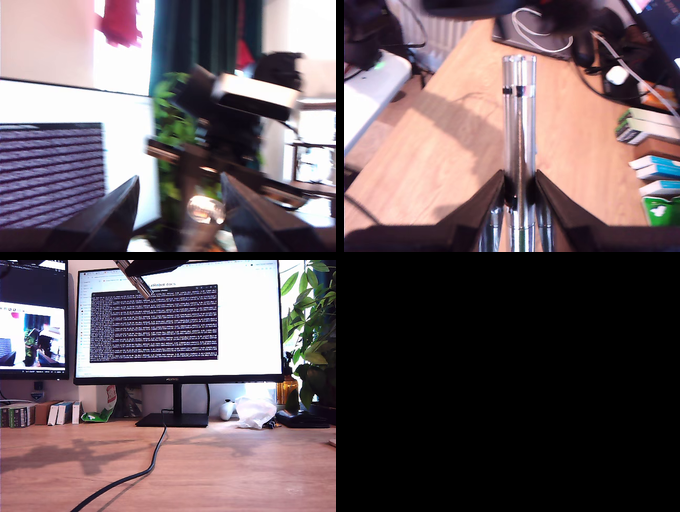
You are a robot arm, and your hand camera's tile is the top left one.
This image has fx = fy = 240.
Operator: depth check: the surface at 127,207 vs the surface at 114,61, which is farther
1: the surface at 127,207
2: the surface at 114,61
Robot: 2
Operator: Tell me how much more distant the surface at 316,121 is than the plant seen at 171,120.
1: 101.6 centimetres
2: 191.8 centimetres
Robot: 2
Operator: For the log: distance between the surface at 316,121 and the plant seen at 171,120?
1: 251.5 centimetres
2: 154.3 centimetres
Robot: 1
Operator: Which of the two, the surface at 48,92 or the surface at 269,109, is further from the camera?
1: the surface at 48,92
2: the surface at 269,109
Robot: 1
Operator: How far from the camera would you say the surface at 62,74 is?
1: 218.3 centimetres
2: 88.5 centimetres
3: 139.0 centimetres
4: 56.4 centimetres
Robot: 4
